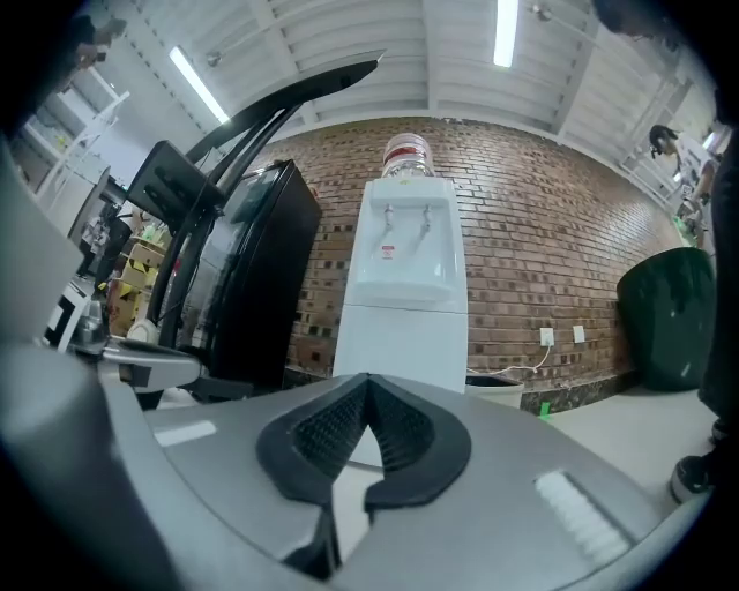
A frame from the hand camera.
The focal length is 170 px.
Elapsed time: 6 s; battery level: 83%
What is the Euclidean distance between the spot at pixel (497, 264) and the dispenser at (405, 287)? Reply in plain English. The spot at pixel (497, 264) and the dispenser at (405, 287) are 673 millimeters apart.
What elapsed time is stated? 6 seconds
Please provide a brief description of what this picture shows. A wide-angle view over a grey gripper with black fingertips shows an indoor space with a white water cooler, a tall black cabinet and a dark green container.
Need to know how much deeper the spot at pixel (497, 264) is than the spot at pixel (410, 261). Reply in plain English. Behind the spot at pixel (410, 261), at a greater camera distance, sits the spot at pixel (497, 264), by 298 millimeters.
What's the z-distance of the spot at pixel (329, 135) from the camera? Reply in plain English. Seen from the camera, the spot at pixel (329, 135) lies at a depth of 1335 millimeters.
i need the depth for the dispenser at (405, 287)
Reply in plain English. The dispenser at (405, 287) is at a depth of 379 millimeters.
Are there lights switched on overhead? Yes, there are lit lights on the ceiling.
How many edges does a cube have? Twelve edges
